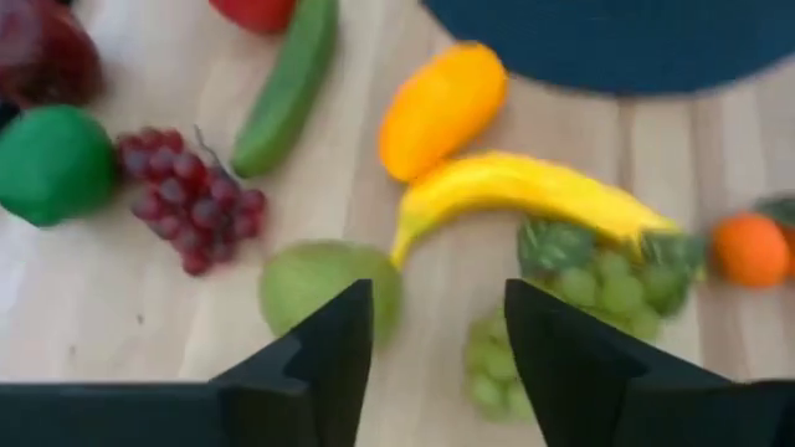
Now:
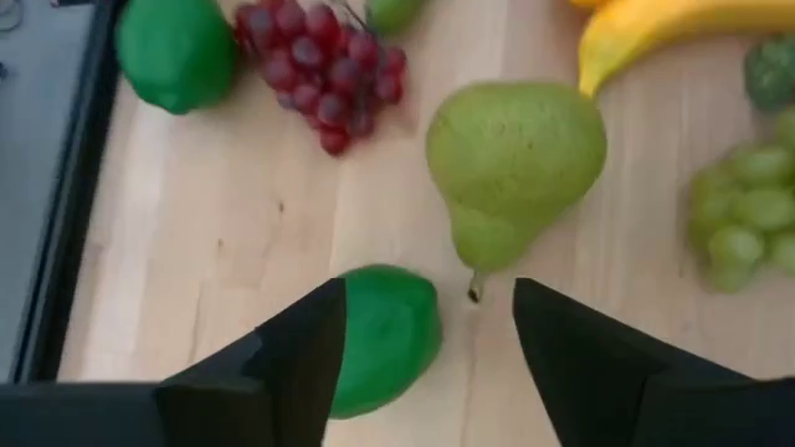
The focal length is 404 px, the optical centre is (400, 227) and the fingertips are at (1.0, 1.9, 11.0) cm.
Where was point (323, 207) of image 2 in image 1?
[180, 323]
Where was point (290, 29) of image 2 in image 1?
[159, 169]
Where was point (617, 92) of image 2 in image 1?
[428, 247]
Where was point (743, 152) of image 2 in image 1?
[495, 313]
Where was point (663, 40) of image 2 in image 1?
[464, 210]
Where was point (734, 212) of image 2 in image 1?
[483, 364]
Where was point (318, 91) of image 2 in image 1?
[181, 222]
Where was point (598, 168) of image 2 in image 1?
[393, 319]
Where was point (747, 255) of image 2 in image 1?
[490, 399]
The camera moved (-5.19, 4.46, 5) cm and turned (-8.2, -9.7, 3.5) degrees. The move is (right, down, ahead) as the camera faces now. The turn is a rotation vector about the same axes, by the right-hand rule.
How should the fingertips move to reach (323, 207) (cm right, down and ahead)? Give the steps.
In image 1: (180, 323)
Lens distortion: small
With the camera's turn undone = (180, 323) rotated by (8.2, 9.7, -3.5) degrees = (270, 269)
Parallax in y = 269 − 207 = 62 px
Pixels from centre = 269 − 227 = 42 px
Depth = (focal length × move down − pixels from centre × move ahead) ÷ parallax = (404 × 4.46 − 42 × 5) ÷ 62 = (1801.84 − 210) ÷ 62 = 1591.84 ÷ 62 = 25.7 cm
Right of the camera = (x − centre x) × depth ÷ focal length = (323 − 400) × 25.7 ÷ 404 = -4.9 cm
Down from the camera = (y − centre y) × depth ÷ focal length = (207 − 227) × 25.7 ÷ 404 = -1.3 cm
Offset = (right, down, depth) − fingertips = (-4.9, -1.3, 25.7) − (1.0, 1.9, 11.0) = (-5.9, -3.2, 14.7) cm
Would the fingertips close on that exact spot? no
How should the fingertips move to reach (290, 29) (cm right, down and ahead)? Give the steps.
In image 1: (159, 169)
Lens distortion: small
With the camera's turn undone = (159, 169) rotated by (8.2, 9.7, -3.5) degrees = (234, 128)
Parallax in y = 128 − 29 = 99 px
Pixels from centre = 128 − 227 = -99 px
Depth = (focal length × move down − pixels from centre × move ahead) ÷ parallax = (404 × 4.46 − (-99) × 5) ÷ 99 = (1801.84 − (-495)) ÷ 99 = 2296.84 ÷ 99 = 23.2 cm
Right of the camera ≈ -6.4 cm
Down from the camera ≈ -11.5 cm
Offset = (right, down, depth) − fingertips = (-6.4, -11.5, 23.2) − (1.0, 1.9, 11.0) = (-7.4, -13.4, 12.2) cm
Would the fingertips close on that exact spot? no
